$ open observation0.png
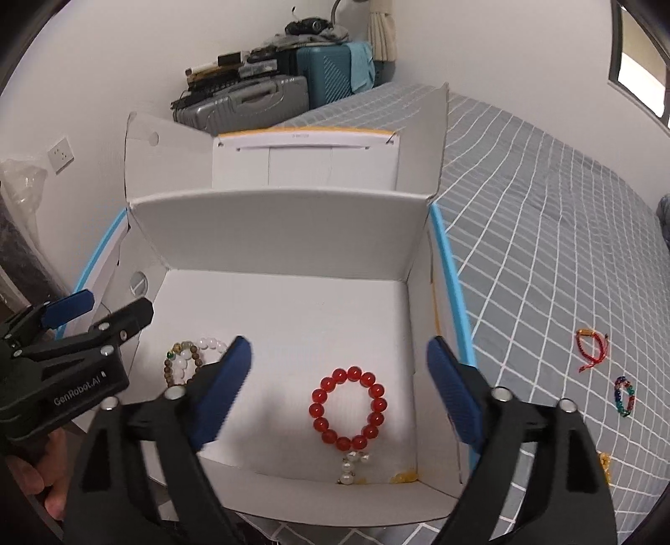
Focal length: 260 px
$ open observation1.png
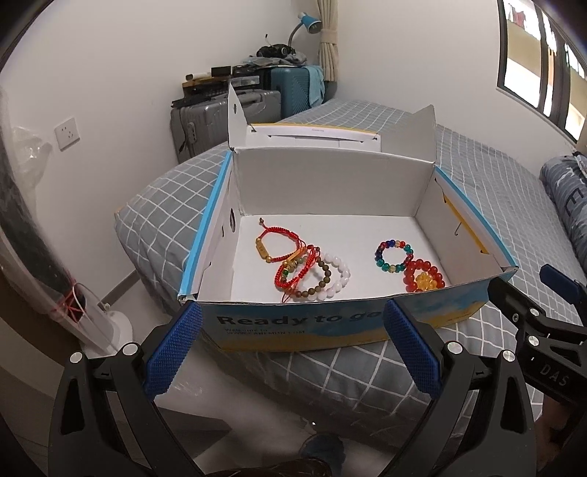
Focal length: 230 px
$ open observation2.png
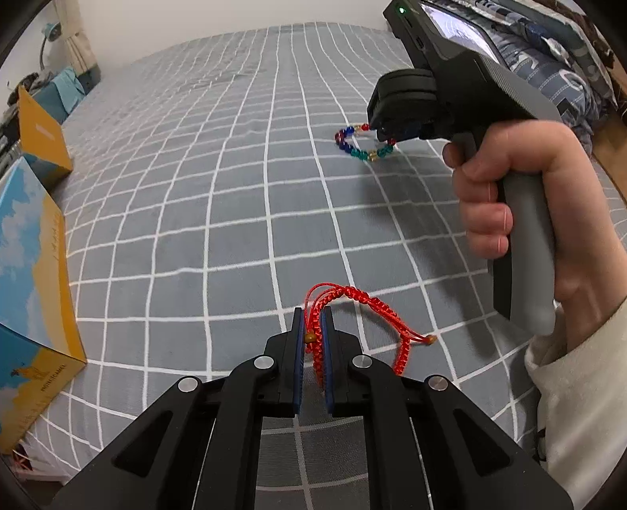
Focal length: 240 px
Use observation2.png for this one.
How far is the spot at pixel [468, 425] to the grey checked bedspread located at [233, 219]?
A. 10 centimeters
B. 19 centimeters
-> B
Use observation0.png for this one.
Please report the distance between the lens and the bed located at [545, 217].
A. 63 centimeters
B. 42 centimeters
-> B
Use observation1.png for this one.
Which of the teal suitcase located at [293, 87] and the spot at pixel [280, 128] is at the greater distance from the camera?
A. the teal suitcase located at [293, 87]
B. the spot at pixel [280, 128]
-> A
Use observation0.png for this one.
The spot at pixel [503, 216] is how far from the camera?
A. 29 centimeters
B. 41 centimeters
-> B
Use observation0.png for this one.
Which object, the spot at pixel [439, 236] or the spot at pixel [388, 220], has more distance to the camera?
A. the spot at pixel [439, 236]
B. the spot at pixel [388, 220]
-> B
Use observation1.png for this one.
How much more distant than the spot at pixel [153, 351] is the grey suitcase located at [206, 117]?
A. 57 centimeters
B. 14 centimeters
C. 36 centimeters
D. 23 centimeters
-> A
